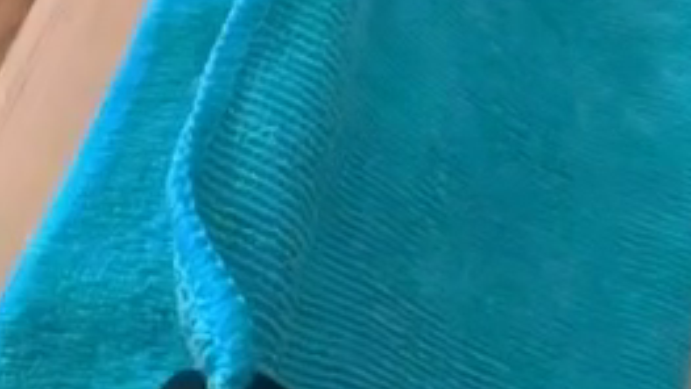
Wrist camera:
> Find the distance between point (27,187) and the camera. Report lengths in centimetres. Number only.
21
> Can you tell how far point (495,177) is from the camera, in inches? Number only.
8
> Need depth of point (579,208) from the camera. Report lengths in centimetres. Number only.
22
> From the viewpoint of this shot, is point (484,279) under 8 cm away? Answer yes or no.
No.
